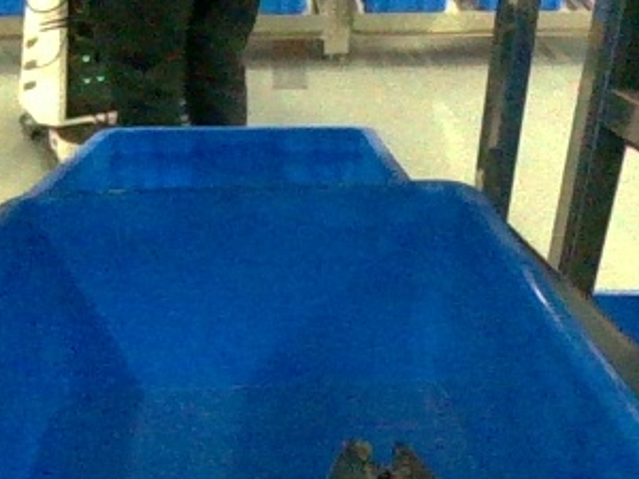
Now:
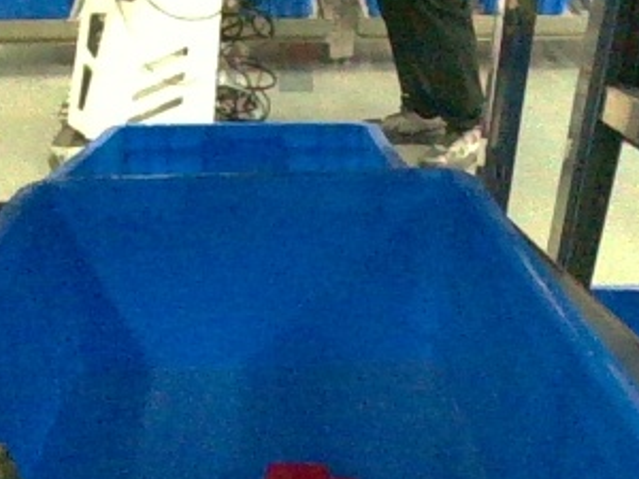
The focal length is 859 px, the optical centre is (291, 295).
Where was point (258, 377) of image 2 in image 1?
[252, 399]
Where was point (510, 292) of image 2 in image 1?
[518, 318]
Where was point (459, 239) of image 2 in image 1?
[462, 256]
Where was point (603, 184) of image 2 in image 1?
[607, 189]
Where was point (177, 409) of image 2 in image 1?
[168, 434]
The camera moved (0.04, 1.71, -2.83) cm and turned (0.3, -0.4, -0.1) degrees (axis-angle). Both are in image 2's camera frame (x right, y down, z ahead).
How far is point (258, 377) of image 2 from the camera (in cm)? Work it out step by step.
Match in image 1: (252, 399)
Lens distortion: small
Corrected for the turn = (252, 399) rotated by (-0.3, 0.4, 0.1) degrees = (258, 403)
Shift in y = 403 - 377 = 26 px
Pixels from centre = 403 - 295 = 108 px
Depth = (focal length * move down - pixels from centre * move ahead) / shift = (859 * 1.71 - 108 * (-2.83)) / 26 = (1468.89 - (-305.64)) / 26 = 1774.53 / 26 = 68.3 cm
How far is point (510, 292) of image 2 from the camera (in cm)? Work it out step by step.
Match in image 1: (518, 318)
Lens distortion: small
Corrected for the turn = (518, 318) rotated by (-0.3, 0.4, 0.1) degrees = (524, 323)
Shift in y = 323 - 292 = 31 px
Pixels from centre = 323 - 295 = 28 px
Depth = (focal length * move down - pixels from centre * move ahead) / shift = (859 * 1.71 - 28 * (-2.83)) / 31 = (1468.89 - (-79.24)) / 31 = 1548.13 / 31 = 49.9 cm
